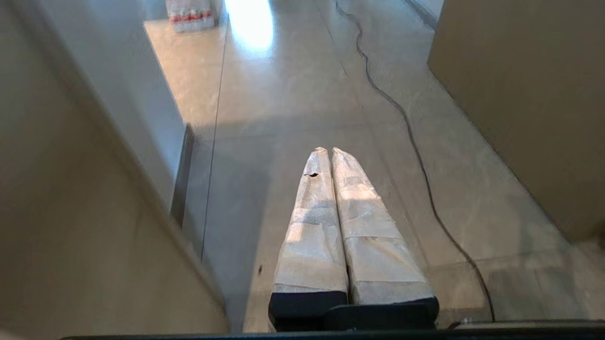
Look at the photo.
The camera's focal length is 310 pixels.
Please tell me the depth of point (566, 80) as seen from the camera. Report lengths in cm. Answer: 79 cm
Let me know whether point (171, 45) is farther from the camera than 400 cm. Answer: no
Depth reading at point (307, 50)? Report lengths in cm. Answer: 166 cm
How far away does point (163, 57) sit from the point where this was shot? Report lengths in cm. Answer: 166 cm
depth of point (205, 88) relative to point (48, 93), how much more
Report lengths in cm. Answer: 119 cm
